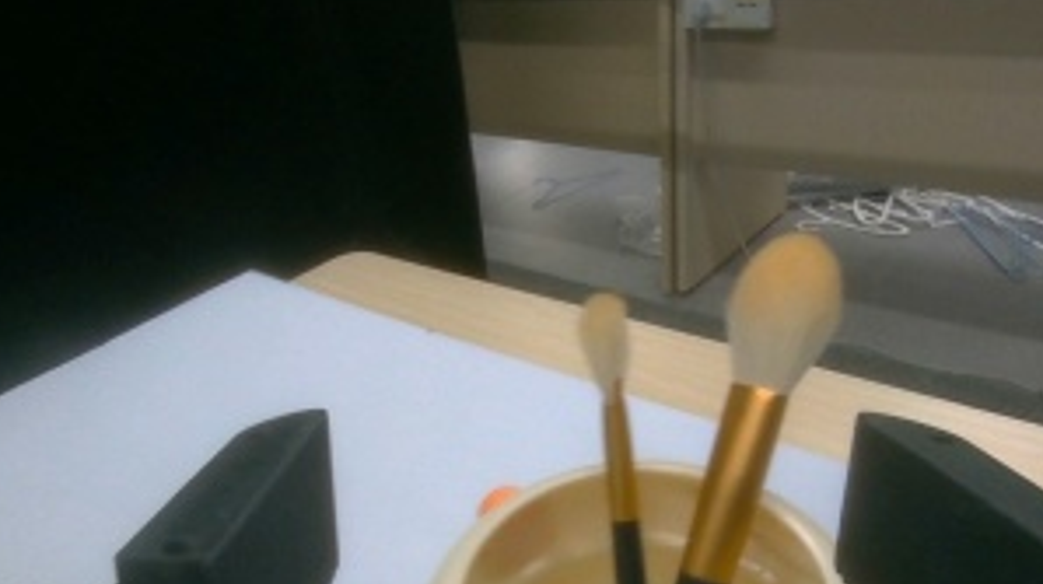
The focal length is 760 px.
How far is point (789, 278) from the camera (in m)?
0.165
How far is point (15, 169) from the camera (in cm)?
70.7
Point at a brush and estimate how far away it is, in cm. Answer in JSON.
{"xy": [789, 292], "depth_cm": 16.4}
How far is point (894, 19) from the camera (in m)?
1.243
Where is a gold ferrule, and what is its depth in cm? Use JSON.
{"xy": [733, 487], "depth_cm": 16.9}
